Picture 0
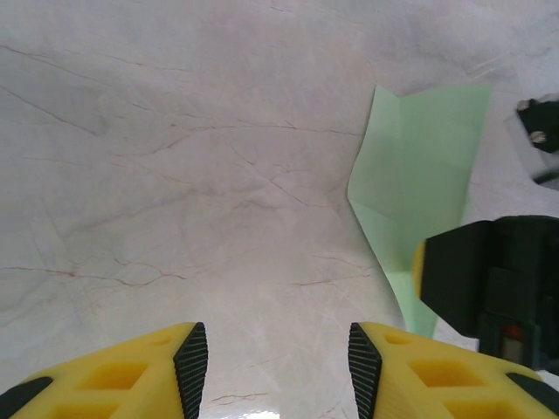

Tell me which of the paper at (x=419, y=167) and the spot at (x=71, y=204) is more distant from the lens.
The paper at (x=419, y=167) is deeper.
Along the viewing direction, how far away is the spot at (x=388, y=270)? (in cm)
24.6cm.
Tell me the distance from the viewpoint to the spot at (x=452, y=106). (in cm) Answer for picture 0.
It's roughly 28.6cm from the lens.
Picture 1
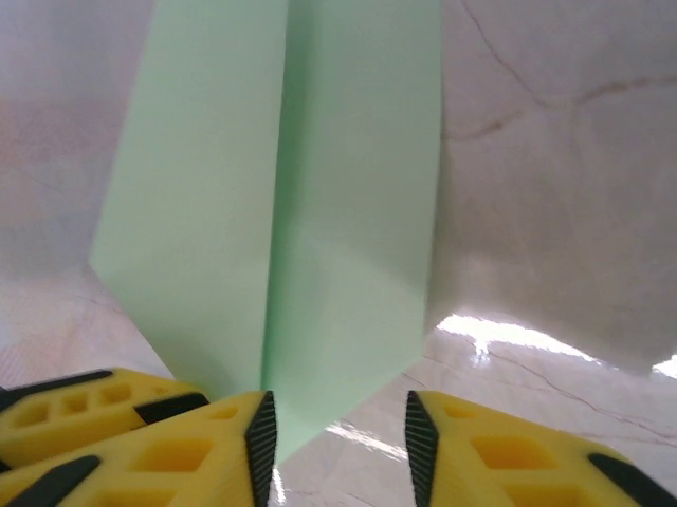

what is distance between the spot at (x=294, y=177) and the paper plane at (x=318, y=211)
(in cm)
Straight line: 1.4cm.
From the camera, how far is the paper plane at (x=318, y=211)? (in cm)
It's about 13.4cm away.
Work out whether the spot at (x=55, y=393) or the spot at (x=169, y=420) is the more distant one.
The spot at (x=55, y=393) is deeper.
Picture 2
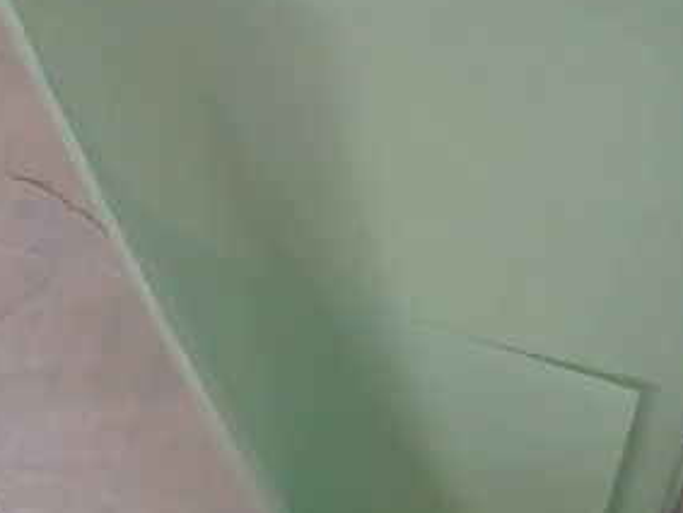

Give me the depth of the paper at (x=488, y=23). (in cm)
It's 10.6cm away.
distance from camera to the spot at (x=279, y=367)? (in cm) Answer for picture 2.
Approximately 10.7cm.
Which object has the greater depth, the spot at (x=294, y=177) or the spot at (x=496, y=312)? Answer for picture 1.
The farther one is the spot at (x=294, y=177).
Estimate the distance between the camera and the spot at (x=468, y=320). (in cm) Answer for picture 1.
Roughly 11.7cm from the viewpoint.
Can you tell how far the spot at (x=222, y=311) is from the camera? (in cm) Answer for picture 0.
Approximately 18.7cm.
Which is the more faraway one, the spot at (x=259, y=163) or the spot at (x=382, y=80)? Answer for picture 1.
The spot at (x=259, y=163) is further.
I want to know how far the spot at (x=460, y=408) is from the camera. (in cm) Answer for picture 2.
It's 9.9cm away.
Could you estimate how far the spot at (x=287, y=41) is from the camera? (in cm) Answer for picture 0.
It's 22.6cm away.
